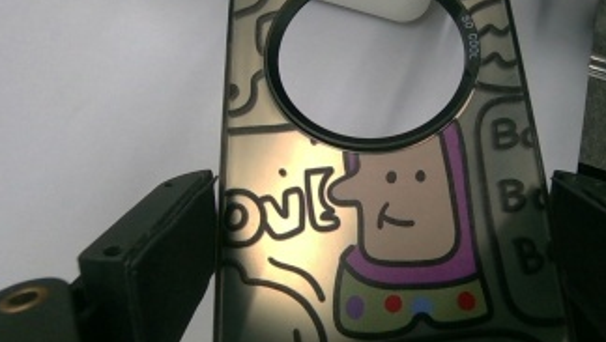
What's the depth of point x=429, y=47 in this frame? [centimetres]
26.8 cm.
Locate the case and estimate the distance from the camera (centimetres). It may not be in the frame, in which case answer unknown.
x=380, y=215, 8.6 cm
